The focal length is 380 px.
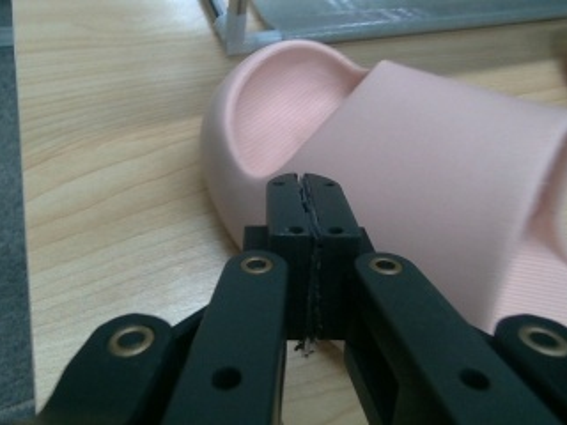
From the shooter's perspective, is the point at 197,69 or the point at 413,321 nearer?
the point at 413,321

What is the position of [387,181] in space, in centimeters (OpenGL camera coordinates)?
(3.2, 0.9, -11.8)

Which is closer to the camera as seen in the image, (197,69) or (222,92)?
(222,92)

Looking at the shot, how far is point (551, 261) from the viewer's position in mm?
191

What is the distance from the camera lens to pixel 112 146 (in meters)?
0.179

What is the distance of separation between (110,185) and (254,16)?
15.1 cm

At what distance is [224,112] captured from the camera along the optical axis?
155 mm

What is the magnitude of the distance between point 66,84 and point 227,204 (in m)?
0.115

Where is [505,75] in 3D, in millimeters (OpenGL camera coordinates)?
(155, 96, -270)

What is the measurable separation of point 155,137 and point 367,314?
15.0 cm

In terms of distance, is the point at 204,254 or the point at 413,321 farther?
the point at 204,254

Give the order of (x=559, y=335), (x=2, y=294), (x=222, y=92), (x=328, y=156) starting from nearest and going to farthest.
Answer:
(x=559, y=335) < (x=328, y=156) < (x=222, y=92) < (x=2, y=294)

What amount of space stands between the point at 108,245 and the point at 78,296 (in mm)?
23

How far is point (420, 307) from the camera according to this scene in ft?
0.217

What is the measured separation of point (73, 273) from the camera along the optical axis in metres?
0.146

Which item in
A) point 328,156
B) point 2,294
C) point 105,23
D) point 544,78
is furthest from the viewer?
point 2,294

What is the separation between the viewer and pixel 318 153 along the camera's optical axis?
149mm

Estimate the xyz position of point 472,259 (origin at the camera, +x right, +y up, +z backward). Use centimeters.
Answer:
(5.0, -1.2, -10.2)

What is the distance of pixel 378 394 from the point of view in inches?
2.73

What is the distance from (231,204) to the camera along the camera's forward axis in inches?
6.00

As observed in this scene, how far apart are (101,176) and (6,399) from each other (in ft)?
2.527

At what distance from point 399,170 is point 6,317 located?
90.4 cm

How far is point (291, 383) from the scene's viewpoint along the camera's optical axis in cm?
14.0
